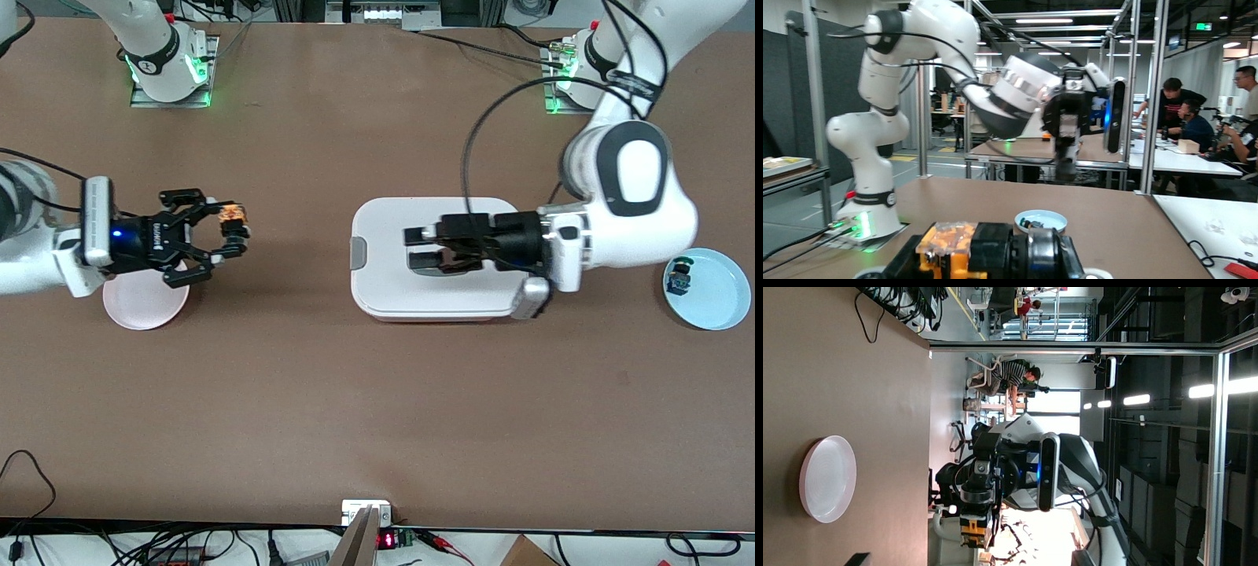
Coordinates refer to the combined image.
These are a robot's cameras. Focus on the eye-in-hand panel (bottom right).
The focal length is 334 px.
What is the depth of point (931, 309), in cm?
130.7
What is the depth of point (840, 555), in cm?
79.9
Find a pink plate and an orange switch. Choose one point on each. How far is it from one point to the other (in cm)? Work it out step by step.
Pink plate: at (827, 477), depth ≈ 72.5 cm
Orange switch: at (976, 527), depth ≈ 49.3 cm
Offset in the image plane ≈ 34.1 cm
Depth offset = 72.5 − 49.3 = 23.2 cm
Distance = √(offset in the image plane² + depth offset²) = √(34.1² + 23.2²) = 41.2 cm
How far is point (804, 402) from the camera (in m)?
0.658
